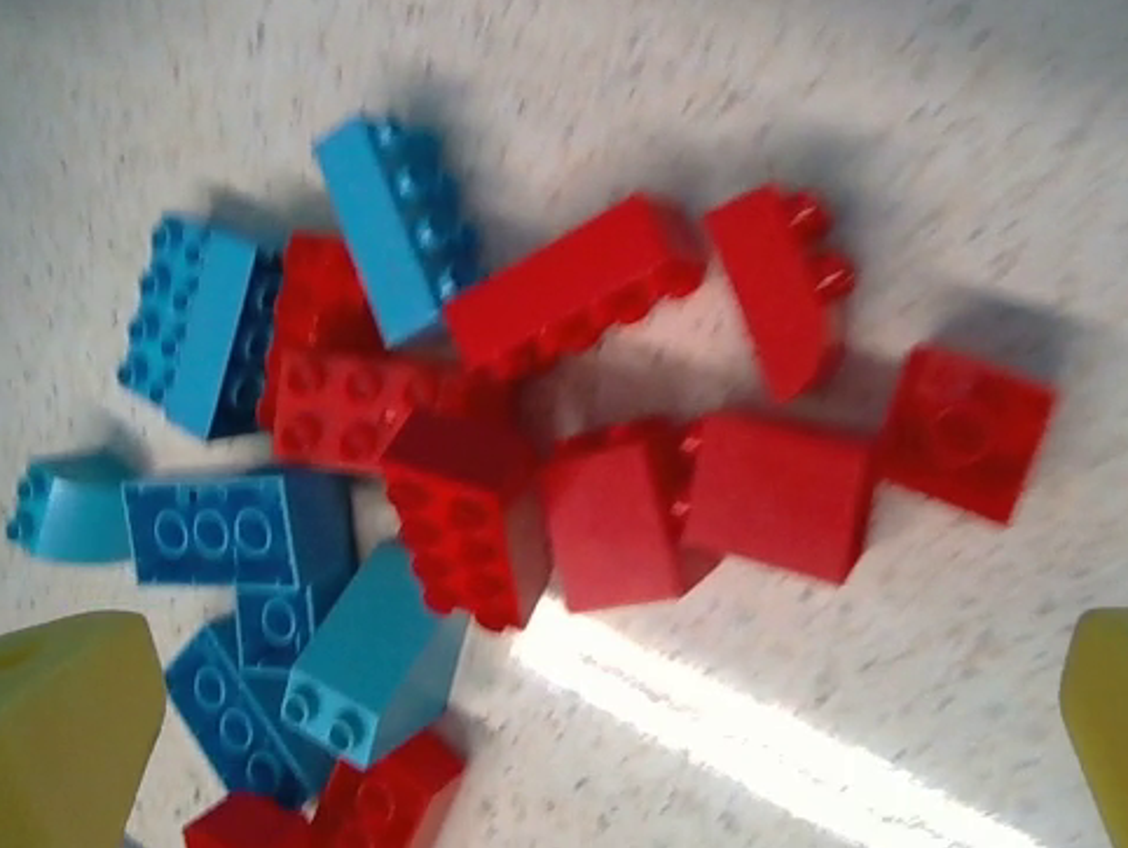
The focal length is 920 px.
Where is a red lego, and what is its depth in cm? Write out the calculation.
Pixel: (766, 233)
Opposite edges: (741, 306), (850, 265)
Span in the image = sqrt((850 - 741)^2 + (306 - 265)^2) = 116 px
Actual span ≈ 2.6 cm
Distance = focal length * actual span / span in the image = 920 * 2.6 / 116 = 20.6 cm
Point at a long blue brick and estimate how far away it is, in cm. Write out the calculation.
Pixel: (272, 525)
Opposite edges: (127, 528), (352, 528)
Span in the image = 352 - 127 = 225 px
Actual span ≈ 6.7 cm
Distance = focal length * actual span / span in the image = 920 * 6.7 / 225 = 27.4 cm
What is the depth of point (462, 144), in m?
0.278
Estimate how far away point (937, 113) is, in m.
0.222
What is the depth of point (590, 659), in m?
0.260
